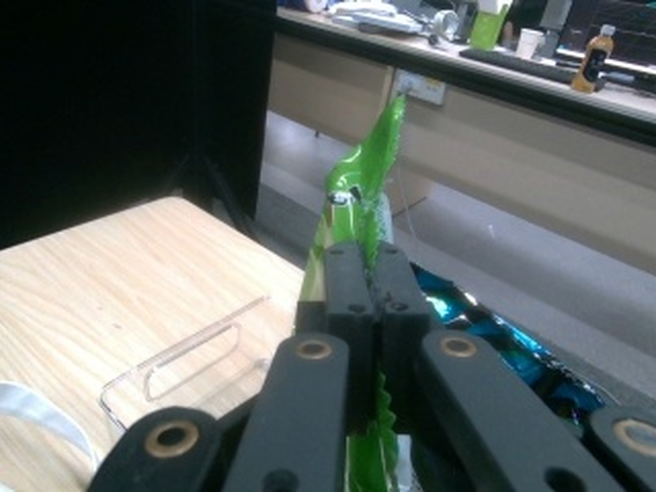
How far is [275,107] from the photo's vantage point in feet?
6.169

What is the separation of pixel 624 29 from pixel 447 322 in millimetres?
1628

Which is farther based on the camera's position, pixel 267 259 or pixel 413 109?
pixel 413 109

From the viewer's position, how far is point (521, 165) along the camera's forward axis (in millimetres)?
1377

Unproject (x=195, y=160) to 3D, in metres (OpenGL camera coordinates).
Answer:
(-0.448, 0.288, -1.502)

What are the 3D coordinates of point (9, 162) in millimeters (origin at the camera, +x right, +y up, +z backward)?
(-778, 203, -1066)

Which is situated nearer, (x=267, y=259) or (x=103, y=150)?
(x=267, y=259)

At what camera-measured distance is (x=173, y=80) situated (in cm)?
135.7

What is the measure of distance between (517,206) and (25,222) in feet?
4.699

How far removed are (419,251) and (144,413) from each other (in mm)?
1523

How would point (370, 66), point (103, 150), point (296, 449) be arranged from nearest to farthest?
1. point (296, 449)
2. point (103, 150)
3. point (370, 66)

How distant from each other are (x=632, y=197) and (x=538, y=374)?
1.302 metres

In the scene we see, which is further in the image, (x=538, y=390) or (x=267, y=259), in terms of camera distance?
(x=267, y=259)

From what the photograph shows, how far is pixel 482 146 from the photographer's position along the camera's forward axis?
4.677ft

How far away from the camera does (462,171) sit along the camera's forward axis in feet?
4.927

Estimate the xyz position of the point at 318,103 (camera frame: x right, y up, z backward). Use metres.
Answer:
(-0.036, 0.552, -1.730)

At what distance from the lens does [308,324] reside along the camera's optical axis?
86mm

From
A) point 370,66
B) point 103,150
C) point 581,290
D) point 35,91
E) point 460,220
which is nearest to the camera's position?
point 35,91

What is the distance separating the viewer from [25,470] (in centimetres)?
30.2

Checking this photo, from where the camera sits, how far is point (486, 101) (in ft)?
4.480

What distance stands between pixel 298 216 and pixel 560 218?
966 millimetres

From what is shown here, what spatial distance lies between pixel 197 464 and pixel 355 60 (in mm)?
1658

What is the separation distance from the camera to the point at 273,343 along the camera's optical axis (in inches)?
17.01
